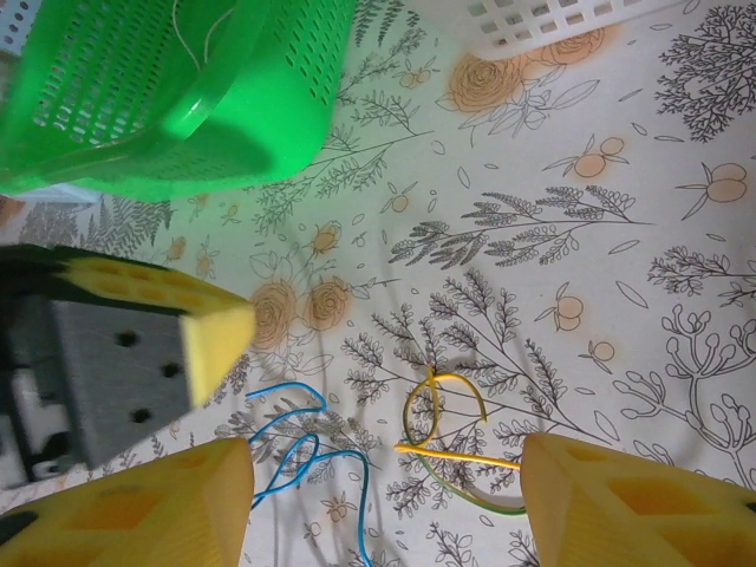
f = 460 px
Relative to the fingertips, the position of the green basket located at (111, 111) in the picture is higher.
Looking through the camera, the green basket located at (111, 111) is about 36.7 cm away.
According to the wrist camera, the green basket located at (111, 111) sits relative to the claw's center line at 4.1 cm up.
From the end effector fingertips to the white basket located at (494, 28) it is 17.8 cm.
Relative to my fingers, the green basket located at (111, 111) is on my left.
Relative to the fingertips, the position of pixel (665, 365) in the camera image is higher.
